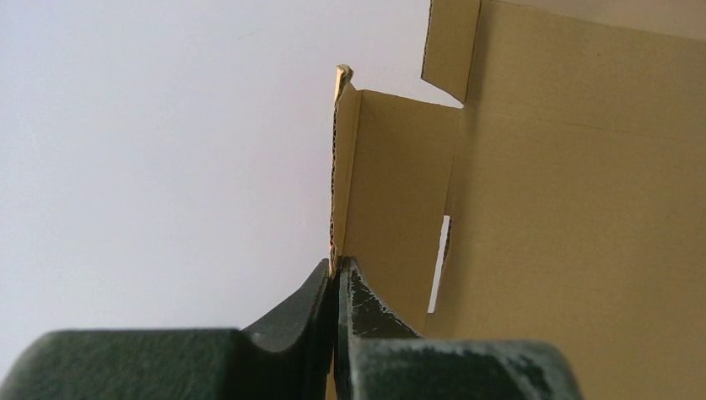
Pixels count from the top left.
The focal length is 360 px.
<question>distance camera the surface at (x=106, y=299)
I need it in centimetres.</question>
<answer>56.9 centimetres</answer>
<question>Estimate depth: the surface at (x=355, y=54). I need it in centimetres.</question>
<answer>58.7 centimetres</answer>
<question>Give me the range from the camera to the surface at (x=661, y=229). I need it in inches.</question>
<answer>9.3 inches</answer>
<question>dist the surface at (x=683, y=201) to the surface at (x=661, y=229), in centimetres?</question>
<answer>2.3 centimetres</answer>
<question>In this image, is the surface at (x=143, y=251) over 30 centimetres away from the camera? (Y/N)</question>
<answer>Y</answer>
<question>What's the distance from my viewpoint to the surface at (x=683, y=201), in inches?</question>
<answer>9.2 inches</answer>
